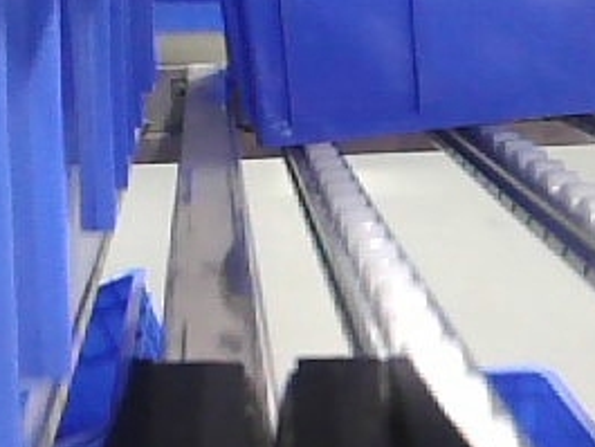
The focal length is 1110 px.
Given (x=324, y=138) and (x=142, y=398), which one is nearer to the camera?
(x=142, y=398)

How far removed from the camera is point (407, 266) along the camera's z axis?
0.546m

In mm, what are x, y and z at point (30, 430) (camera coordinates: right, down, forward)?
(-81, 62, 340)

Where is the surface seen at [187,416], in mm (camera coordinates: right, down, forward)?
(-10, 18, 105)

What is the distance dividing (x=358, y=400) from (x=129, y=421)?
22mm

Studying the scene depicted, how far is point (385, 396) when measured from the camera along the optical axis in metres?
0.111

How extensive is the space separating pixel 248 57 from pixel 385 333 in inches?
15.45

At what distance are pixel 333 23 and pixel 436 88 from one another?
0.093 meters

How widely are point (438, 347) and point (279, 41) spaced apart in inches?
16.29

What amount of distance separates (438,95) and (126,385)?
0.739 meters

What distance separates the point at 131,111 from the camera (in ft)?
2.420

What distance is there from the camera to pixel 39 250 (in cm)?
34.6

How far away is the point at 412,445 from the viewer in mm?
101

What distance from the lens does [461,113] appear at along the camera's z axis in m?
0.837

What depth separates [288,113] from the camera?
0.821 meters

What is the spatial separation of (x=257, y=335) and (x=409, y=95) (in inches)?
18.05

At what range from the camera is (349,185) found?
715 mm

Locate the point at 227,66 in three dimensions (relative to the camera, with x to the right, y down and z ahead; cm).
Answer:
(-5.4, -12.3, 86.1)

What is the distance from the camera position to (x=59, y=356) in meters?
0.366
